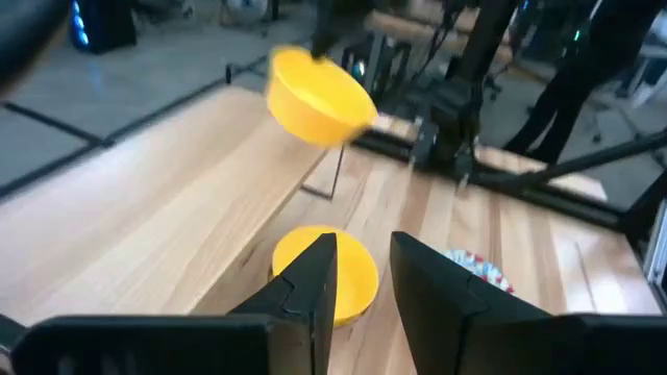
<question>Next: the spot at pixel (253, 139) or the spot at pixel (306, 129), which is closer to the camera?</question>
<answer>spot at pixel (306, 129)</answer>
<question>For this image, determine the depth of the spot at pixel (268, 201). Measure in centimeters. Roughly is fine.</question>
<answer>33</answer>
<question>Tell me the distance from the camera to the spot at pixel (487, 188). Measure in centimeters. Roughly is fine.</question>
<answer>67</answer>
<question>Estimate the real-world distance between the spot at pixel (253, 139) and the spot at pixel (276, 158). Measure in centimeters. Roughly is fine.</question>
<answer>5</answer>
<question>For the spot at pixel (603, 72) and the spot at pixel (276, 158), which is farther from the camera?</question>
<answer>spot at pixel (603, 72)</answer>
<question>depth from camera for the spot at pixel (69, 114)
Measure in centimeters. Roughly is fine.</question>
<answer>212</answer>
